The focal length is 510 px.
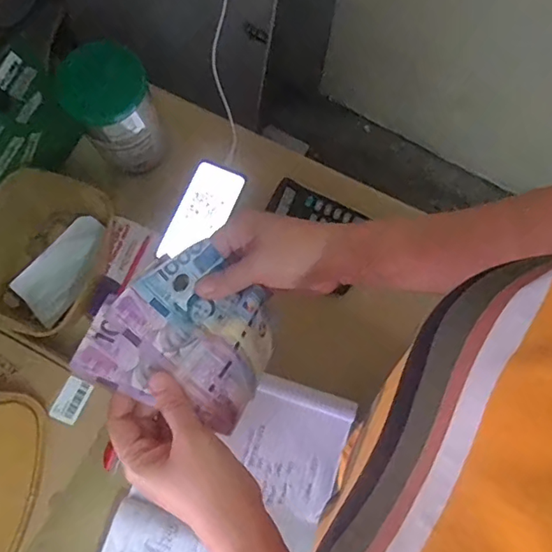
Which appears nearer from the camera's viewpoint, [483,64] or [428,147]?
[483,64]

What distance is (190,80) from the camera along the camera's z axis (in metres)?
1.154

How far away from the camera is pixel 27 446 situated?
578 mm

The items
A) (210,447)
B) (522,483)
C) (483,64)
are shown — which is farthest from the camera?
(483,64)

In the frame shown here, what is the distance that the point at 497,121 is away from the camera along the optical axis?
4.865ft

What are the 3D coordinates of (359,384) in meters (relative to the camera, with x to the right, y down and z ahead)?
(0.117, 0.153, 0.720)

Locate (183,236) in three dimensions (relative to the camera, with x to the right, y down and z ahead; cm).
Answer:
(-12.6, -5.4, 70.1)

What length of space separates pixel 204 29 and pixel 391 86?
54.0cm

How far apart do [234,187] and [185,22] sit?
0.544m

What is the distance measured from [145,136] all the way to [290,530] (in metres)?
0.521

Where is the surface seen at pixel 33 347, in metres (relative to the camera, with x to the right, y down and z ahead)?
(-0.286, 0.084, 0.604)

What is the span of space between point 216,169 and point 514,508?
0.609 m

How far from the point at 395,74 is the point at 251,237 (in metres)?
1.096

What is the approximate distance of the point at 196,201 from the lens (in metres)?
0.710

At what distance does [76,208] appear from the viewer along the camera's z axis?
28.00 inches

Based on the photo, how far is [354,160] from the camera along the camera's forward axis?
1.478 m

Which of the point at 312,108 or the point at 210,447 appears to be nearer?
the point at 210,447

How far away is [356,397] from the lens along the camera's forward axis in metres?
0.724

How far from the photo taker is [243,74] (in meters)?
1.175

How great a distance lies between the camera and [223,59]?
1.151 m

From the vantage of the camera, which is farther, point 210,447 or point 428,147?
point 428,147

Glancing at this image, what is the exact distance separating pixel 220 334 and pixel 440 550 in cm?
22.2

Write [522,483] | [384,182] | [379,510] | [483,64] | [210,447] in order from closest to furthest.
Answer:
1. [522,483]
2. [379,510]
3. [210,447]
4. [483,64]
5. [384,182]
